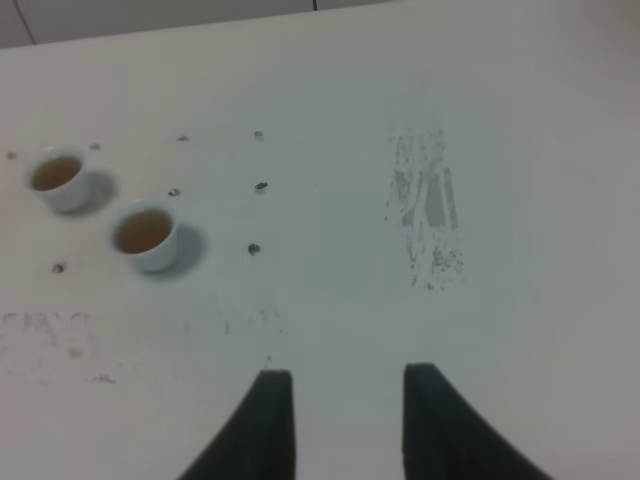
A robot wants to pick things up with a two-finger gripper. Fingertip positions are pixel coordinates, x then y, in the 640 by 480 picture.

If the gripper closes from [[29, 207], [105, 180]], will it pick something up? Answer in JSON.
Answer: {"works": true}

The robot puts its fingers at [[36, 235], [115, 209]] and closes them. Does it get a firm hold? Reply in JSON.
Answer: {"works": false, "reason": "slips"}

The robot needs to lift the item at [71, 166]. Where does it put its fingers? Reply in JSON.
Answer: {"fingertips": [[29, 205], [105, 180]]}

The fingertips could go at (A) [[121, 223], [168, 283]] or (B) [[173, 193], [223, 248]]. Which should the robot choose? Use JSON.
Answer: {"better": "A", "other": "slips"}

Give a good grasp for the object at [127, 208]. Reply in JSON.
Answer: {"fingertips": [[96, 274], [196, 212]]}

